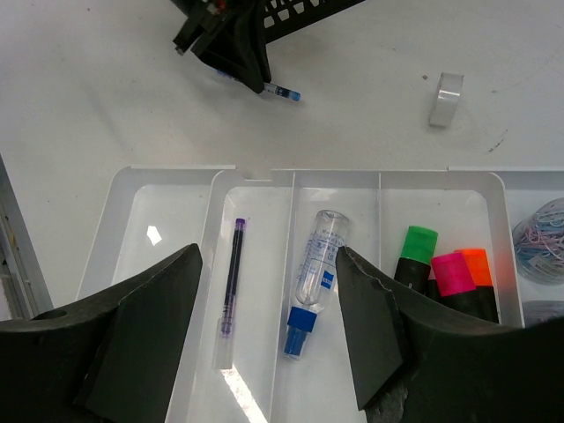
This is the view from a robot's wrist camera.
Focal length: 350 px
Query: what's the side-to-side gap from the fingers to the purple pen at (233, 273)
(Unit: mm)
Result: Left: 42 mm.
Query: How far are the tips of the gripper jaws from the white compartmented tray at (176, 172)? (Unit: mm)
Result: 249 mm.
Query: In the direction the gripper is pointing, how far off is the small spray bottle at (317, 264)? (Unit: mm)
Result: 75 mm.
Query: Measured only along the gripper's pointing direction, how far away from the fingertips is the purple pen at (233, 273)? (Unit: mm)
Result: 86 mm.
